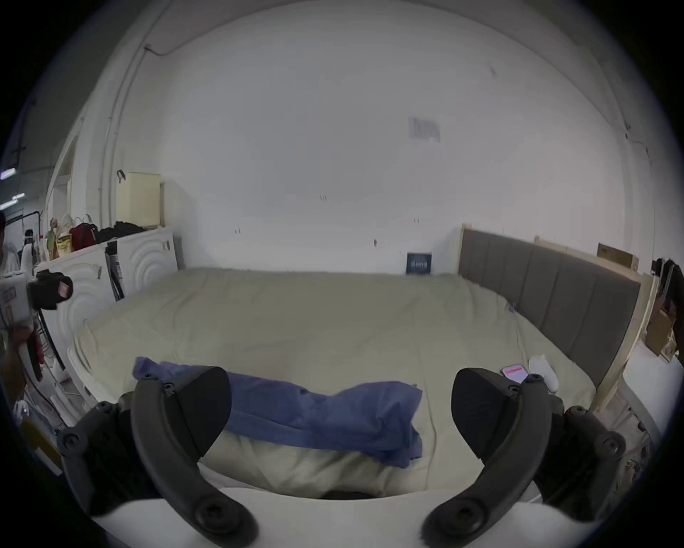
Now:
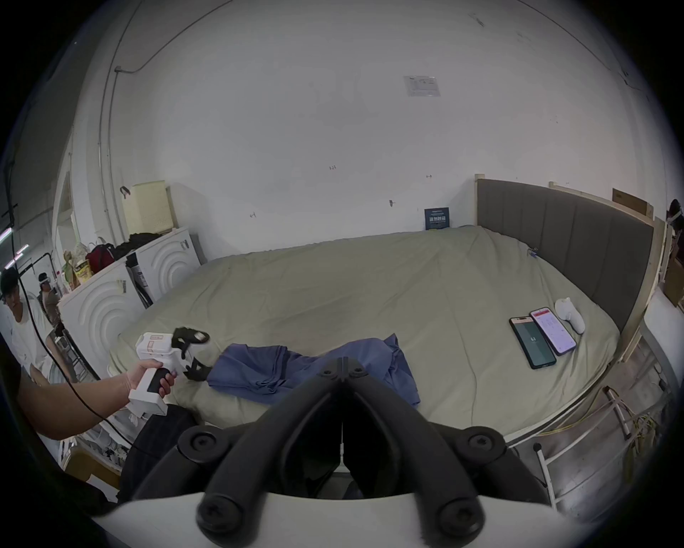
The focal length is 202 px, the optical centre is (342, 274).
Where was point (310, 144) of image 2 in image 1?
[307, 171]
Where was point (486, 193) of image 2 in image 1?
[470, 243]
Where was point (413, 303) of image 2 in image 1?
[381, 349]
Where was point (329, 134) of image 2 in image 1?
[327, 165]
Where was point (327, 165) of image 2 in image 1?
[319, 195]
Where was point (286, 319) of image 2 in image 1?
[249, 345]
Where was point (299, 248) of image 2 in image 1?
[277, 274]
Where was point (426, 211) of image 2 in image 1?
[409, 255]
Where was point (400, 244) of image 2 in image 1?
[378, 285]
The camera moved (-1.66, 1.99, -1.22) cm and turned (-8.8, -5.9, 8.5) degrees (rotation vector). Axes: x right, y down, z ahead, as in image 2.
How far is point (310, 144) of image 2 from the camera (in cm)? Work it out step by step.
Match in image 1: (307, 171)
Lens distortion: too large to triangulate
Estimated depth ≈ 111.8 cm
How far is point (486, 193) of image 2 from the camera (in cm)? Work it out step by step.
Match in image 1: (470, 243)
Lens distortion: too large to triangulate
Estimated depth ≈ 93.4 cm
